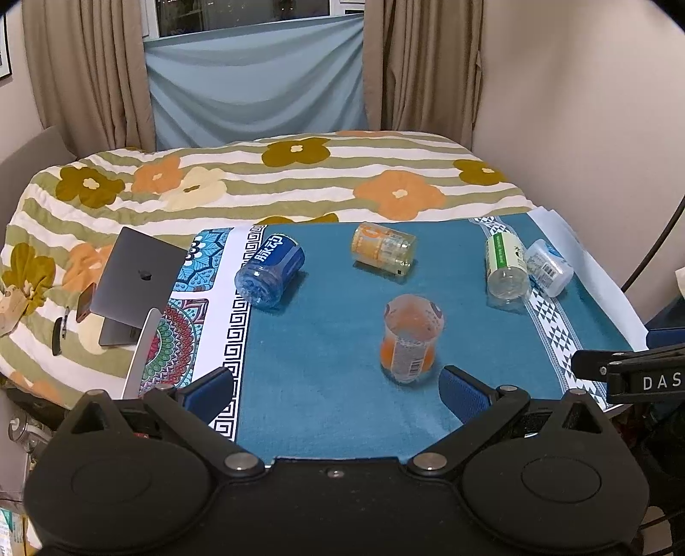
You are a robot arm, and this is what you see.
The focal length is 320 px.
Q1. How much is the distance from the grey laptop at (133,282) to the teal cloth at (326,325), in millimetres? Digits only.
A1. 499

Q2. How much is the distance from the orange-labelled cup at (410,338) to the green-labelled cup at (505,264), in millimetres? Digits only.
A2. 205

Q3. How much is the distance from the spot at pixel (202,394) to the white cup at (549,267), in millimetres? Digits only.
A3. 463

